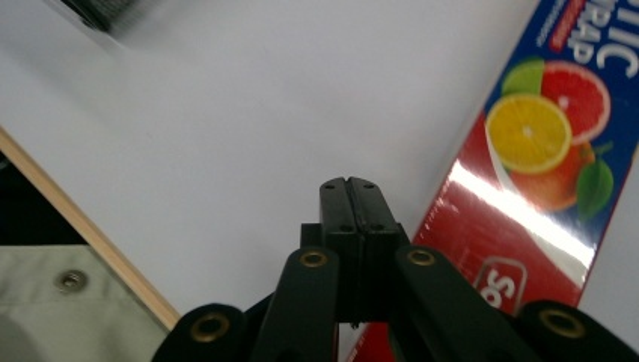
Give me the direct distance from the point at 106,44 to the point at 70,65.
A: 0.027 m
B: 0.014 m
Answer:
A
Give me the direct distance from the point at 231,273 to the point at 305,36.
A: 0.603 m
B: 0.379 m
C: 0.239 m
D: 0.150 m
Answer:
D
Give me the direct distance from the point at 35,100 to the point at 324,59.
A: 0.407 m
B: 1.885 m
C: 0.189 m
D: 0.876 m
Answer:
C
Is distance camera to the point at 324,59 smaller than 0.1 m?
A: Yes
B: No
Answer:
B
